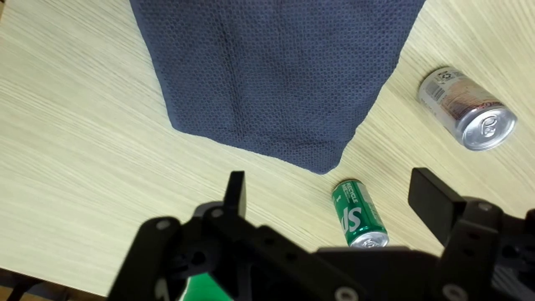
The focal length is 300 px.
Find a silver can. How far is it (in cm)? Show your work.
Location: (468, 109)
Opposite edges: (426, 76), (502, 141)
Size in pixels = sqrt((502 - 426)^2 + (141 - 76)^2) = 100 px
Actual size ≈ 11.2 cm
Distance = focal length * actual size / size in pixels = 300 * 11.2 / 100 = 33.6 cm
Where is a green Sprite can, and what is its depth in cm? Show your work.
Location: (360, 213)
Opposite edges: (339, 222), (375, 208)
Size in pixels = sqrt((375 - 339)^2 + (222 - 208)^2) = 39 px
Actual size ≈ 5.5 cm
Distance = focal length * actual size / size in pixels = 300 * 5.5 / 39 = 42.3 cm
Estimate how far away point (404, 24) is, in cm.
30.8
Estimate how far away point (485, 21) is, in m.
0.353
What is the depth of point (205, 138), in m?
0.426
